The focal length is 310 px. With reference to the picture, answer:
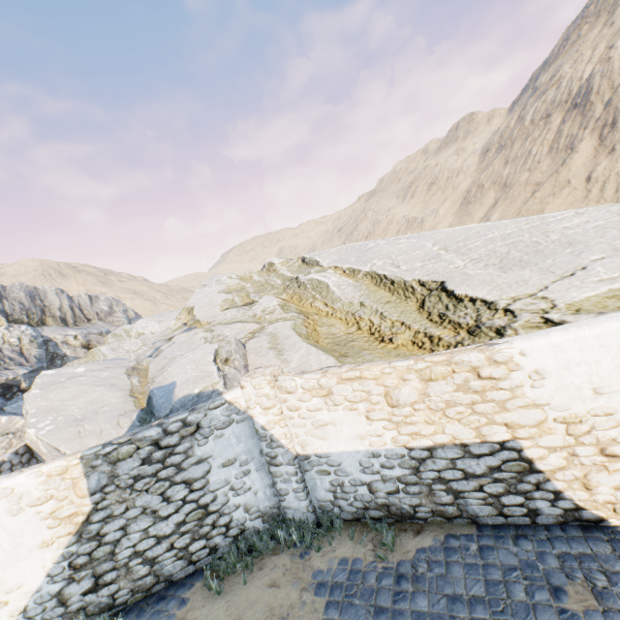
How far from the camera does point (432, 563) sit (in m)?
4.79

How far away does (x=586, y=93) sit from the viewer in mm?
39094

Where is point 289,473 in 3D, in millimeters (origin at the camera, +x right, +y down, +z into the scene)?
(-412, 3231, 6137)

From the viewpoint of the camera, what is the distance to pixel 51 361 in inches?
738

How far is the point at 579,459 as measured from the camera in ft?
14.8

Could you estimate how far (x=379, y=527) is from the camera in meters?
5.55

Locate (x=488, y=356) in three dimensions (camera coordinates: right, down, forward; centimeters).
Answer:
(268, 71, 465)

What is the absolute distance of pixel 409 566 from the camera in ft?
15.9

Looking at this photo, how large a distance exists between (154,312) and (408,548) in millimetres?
60861

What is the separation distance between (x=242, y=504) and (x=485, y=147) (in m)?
80.6

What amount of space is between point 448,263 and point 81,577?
35.7ft

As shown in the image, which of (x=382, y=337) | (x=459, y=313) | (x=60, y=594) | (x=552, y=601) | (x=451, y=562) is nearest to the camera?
(x=552, y=601)

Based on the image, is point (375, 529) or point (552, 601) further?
point (375, 529)

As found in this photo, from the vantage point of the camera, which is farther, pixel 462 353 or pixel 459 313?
pixel 459 313

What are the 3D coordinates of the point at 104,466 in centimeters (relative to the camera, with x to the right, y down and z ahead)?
(-370, 281, 557)

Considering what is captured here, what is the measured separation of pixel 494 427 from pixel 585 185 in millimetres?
39959

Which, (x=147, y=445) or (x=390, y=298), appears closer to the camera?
(x=147, y=445)

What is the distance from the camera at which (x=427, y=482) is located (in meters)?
5.36

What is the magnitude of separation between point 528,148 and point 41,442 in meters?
60.2

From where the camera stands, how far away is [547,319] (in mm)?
6133

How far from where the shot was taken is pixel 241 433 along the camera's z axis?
20.4 feet

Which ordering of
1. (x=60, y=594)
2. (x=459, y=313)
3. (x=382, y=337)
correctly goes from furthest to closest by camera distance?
1. (x=382, y=337)
2. (x=459, y=313)
3. (x=60, y=594)

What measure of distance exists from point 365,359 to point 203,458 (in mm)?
4326
